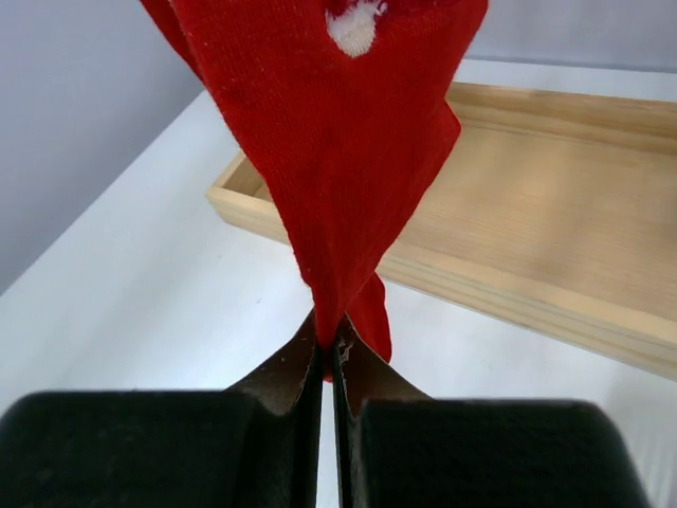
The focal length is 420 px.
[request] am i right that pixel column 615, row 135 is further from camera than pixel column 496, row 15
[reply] No
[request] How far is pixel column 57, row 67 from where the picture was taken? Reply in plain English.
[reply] Close to 57.5 cm.
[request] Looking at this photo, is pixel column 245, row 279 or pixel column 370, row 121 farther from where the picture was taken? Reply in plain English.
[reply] pixel column 245, row 279
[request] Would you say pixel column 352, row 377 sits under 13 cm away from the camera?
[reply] Yes
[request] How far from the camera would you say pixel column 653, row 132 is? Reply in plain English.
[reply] It's about 38.2 cm away.
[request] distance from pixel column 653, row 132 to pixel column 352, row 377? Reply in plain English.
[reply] Estimated: 43.7 cm.
